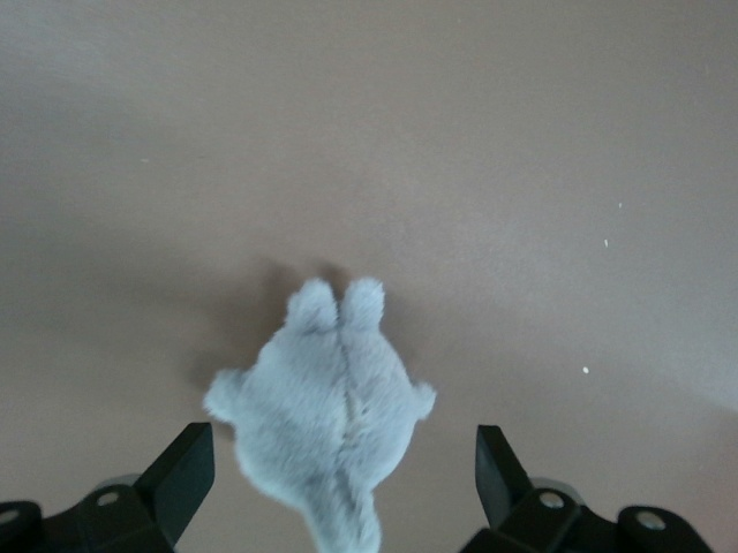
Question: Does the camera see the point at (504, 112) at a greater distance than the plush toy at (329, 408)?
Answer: yes

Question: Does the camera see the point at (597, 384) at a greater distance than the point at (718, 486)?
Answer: no

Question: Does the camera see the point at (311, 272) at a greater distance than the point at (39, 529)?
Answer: yes

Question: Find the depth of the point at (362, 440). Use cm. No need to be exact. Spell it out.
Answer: twenty centimetres

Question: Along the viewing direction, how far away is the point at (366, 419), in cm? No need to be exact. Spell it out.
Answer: twenty centimetres

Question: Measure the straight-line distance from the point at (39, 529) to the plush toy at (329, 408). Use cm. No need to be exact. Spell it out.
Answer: eleven centimetres

